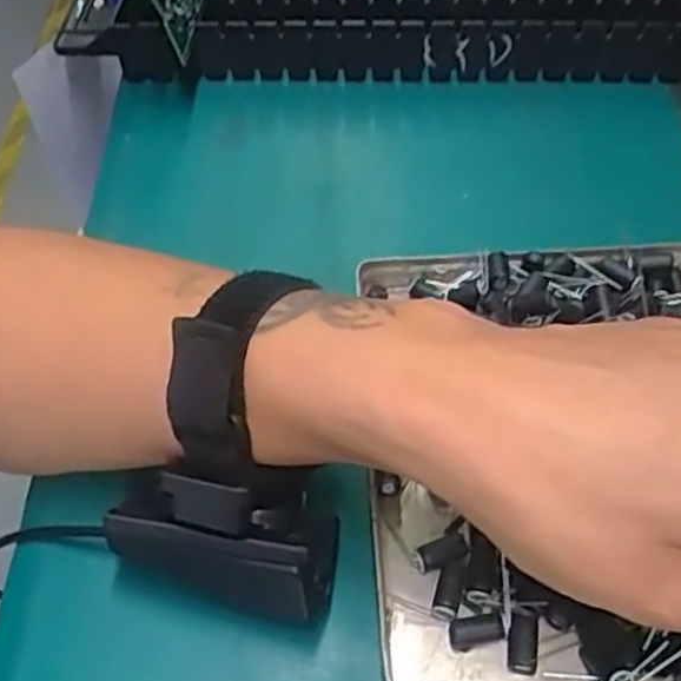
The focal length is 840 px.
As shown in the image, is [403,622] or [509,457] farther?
[403,622]

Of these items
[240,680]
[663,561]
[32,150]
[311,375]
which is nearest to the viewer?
[663,561]

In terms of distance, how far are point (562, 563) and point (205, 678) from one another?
123mm

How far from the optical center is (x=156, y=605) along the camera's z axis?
0.923 feet

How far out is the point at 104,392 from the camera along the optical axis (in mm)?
266

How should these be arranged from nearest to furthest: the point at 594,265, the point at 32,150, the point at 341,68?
the point at 594,265
the point at 341,68
the point at 32,150

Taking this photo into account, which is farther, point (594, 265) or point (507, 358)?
point (594, 265)

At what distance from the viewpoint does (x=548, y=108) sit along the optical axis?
0.432 metres

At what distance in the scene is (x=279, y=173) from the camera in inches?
16.84

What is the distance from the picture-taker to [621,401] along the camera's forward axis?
0.209 metres

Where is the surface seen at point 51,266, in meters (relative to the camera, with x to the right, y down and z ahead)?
(-0.098, -0.025, 0.286)

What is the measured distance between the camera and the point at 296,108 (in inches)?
17.45

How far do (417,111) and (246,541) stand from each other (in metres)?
0.275

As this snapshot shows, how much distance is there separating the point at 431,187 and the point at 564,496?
23.2 centimetres

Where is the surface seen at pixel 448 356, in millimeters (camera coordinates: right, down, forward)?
(29, 4, 227)

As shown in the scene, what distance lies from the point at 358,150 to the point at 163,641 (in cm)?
25.8

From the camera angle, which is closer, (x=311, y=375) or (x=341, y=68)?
(x=311, y=375)

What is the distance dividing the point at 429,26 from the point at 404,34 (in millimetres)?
14

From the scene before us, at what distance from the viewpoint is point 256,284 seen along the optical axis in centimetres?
26.6

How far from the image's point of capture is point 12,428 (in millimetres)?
284

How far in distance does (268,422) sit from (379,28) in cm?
26.6

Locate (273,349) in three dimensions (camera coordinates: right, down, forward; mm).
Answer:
(-19, 3, 241)

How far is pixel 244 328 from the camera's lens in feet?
0.798
